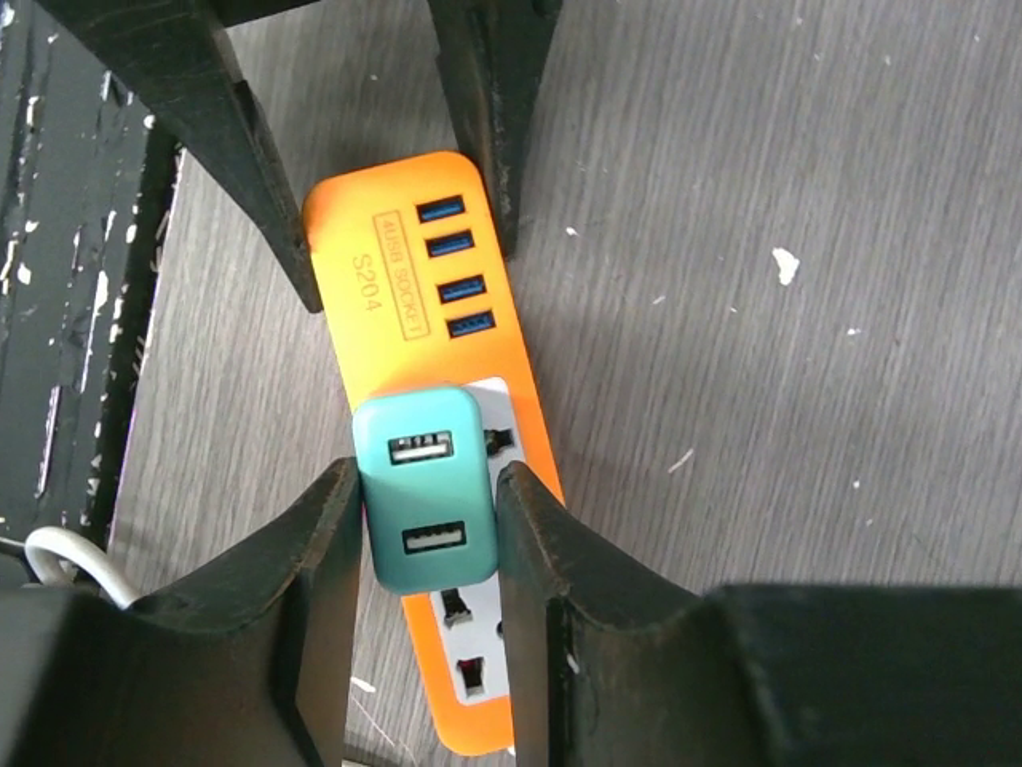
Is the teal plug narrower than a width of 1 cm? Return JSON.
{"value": false}
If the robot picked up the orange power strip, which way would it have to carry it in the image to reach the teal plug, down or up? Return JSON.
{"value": "down"}
